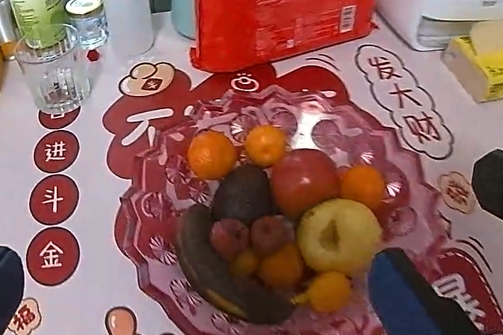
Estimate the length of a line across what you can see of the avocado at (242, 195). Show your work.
Real size ≈ 5.7 cm
Edge pixels: (212, 210), (270, 183)
Apparent size = √((270 − 212)² + (210 − 183)²) = 64 px
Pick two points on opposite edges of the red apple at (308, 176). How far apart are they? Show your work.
Real size ≈ 6.4 cm
Edge pixels: (273, 196), (334, 162)
Apparent size = √((334 − 273)² + (196 − 162)²) = 70 px
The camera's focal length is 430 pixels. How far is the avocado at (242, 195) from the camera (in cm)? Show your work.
Distance = focal length × real size / apparent size = 430 × 5.7 / 64 = 38.3 cm
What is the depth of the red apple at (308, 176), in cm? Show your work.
Distance = focal length × real size / apparent size = 430 × 6.4 / 70 = 39.3 cm
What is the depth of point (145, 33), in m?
0.584
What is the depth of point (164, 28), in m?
0.636
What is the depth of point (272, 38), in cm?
53.6
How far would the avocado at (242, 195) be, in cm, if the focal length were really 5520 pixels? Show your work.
Distance = focal length × real size / apparent size = 5520 × 5.7 / 64 = 491.6 cm
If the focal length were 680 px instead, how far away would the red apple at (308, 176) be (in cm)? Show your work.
Distance = focal length × real size / apparent size = 680 × 6.4 / 70 = 62.2 cm
